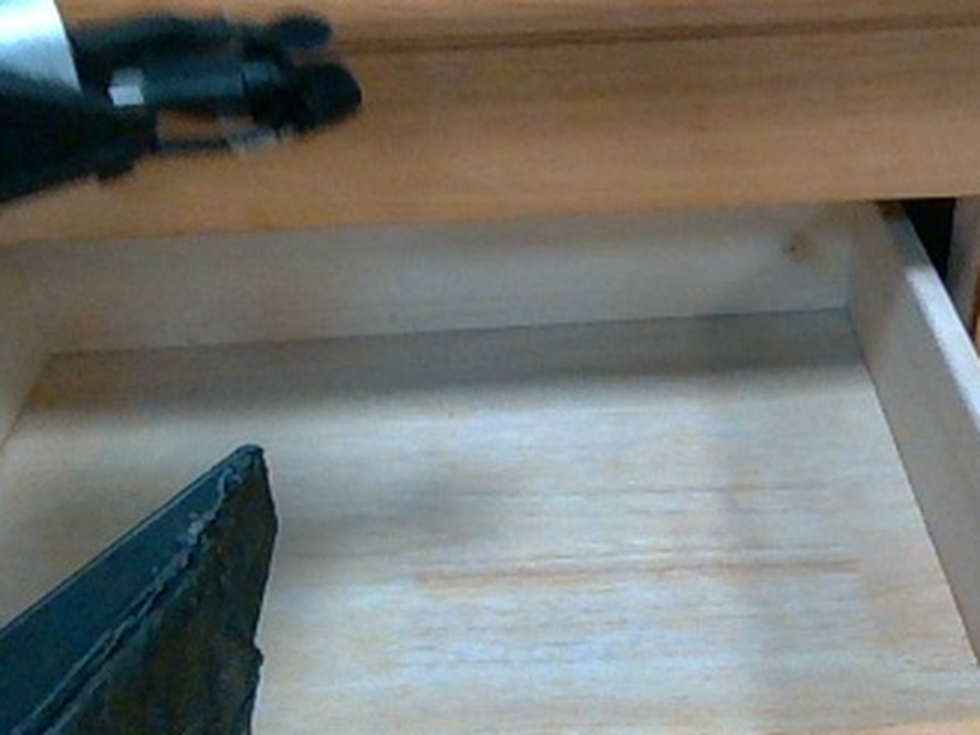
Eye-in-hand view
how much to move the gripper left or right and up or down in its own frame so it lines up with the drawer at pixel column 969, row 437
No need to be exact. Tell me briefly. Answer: Move 9cm right and 17cm down.
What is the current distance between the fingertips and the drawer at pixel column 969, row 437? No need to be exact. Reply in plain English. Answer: Straight-line range from the fingertips to the drawer at pixel column 969, row 437: 28cm.
